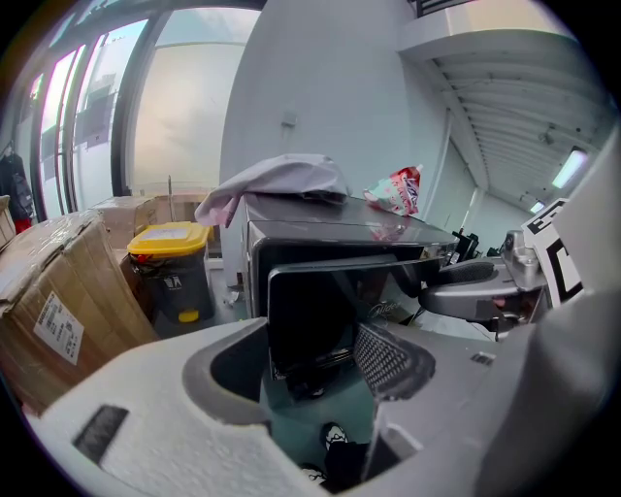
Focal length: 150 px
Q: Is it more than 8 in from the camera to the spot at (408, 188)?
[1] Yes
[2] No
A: [1]
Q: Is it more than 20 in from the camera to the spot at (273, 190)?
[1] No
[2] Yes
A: [1]
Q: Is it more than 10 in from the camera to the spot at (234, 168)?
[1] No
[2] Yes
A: [2]
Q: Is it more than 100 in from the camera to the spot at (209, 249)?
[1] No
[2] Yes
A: [1]
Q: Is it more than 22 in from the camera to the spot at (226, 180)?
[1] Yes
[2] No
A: [1]
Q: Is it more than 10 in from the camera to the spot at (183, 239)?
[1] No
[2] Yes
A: [2]
